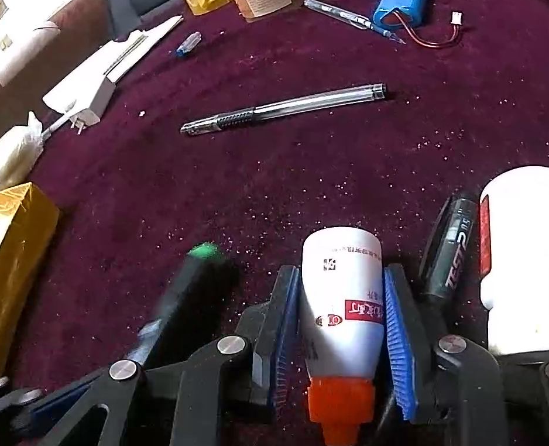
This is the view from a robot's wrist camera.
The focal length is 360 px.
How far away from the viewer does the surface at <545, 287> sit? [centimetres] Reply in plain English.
In camera coordinates, the surface at <545, 287> has a depth of 7.1 cm.
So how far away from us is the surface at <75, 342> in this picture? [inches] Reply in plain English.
The surface at <75, 342> lies at roughly 7.4 in from the camera.
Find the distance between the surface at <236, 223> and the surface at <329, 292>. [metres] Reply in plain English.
Between the surface at <236, 223> and the surface at <329, 292>, the distance is 0.086 m.
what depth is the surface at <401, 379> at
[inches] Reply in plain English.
The range from the camera to the surface at <401, 379> is 3.0 in.
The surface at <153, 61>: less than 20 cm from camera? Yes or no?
No
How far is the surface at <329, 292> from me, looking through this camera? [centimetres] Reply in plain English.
The surface at <329, 292> has a depth from the camera of 10.4 cm.
